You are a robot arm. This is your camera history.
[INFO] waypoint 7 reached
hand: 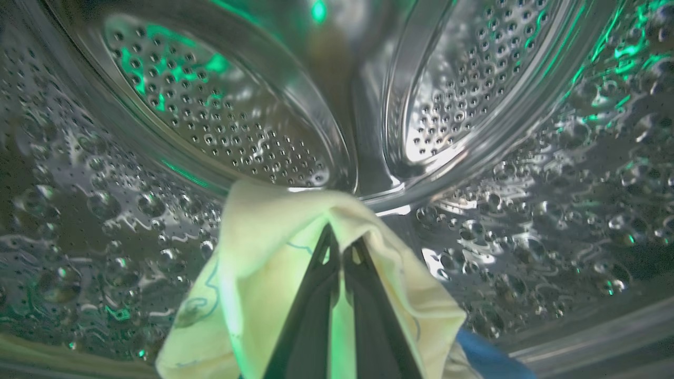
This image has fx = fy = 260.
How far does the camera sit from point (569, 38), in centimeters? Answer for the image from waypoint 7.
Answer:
18.1 cm
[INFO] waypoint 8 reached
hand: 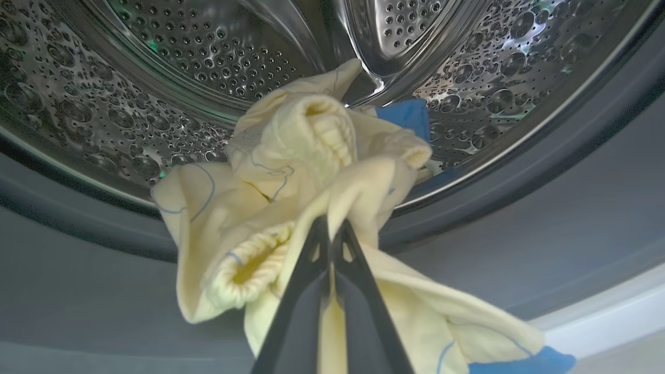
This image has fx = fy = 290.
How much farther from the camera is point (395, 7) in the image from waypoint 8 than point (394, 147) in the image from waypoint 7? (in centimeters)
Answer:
5.2 cm
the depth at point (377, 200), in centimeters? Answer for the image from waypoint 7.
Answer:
27.8 cm
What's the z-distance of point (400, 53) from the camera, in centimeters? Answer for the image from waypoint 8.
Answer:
32.7 cm
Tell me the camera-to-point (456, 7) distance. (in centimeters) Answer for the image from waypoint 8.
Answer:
29.1 cm
